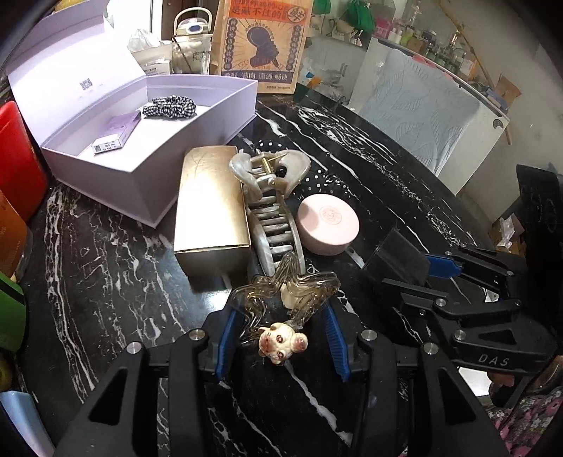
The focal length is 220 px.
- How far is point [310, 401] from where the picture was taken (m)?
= 0.106
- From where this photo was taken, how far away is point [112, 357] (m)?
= 0.096
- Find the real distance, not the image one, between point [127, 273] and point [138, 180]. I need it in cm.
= 7.0
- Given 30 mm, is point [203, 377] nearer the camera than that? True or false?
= False
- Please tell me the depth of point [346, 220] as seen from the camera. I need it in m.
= 0.162
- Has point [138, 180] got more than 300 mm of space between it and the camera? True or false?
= False
